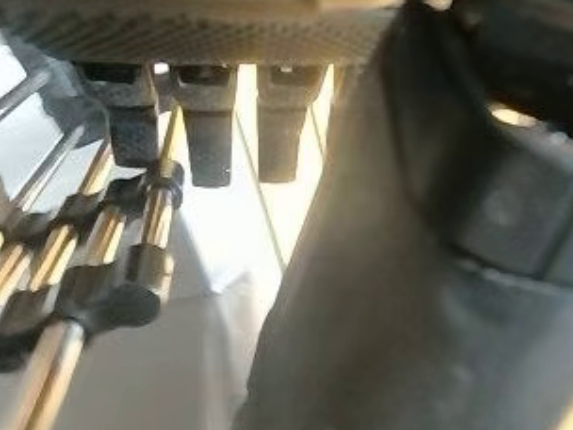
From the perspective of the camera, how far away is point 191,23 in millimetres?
75

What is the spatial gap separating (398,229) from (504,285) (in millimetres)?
10

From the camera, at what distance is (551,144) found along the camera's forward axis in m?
0.045

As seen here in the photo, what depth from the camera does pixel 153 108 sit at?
13.6 cm

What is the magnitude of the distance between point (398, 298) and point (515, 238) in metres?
0.012

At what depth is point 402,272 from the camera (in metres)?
0.053

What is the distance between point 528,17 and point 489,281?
2.6 cm

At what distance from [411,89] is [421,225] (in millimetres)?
13

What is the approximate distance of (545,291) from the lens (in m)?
0.050

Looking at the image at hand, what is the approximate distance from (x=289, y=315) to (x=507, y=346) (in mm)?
26

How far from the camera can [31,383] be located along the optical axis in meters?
0.123

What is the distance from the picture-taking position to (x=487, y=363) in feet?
0.177

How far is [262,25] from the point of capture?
0.239ft

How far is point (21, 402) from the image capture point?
0.392 feet

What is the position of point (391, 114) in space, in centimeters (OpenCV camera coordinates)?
(1.0, -0.9, 5.4)

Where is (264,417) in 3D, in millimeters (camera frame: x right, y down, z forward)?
(-3, 26, 73)

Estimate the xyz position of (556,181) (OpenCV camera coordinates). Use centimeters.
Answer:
(2.2, -0.3, 4.6)

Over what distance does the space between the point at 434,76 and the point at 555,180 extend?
0.014 meters
